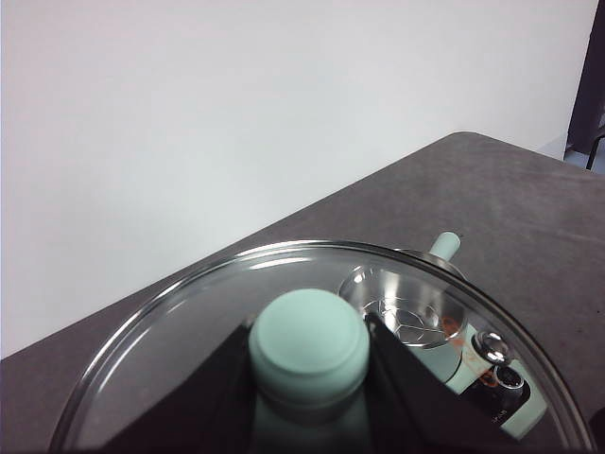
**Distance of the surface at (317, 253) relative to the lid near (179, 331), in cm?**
~6.2 cm

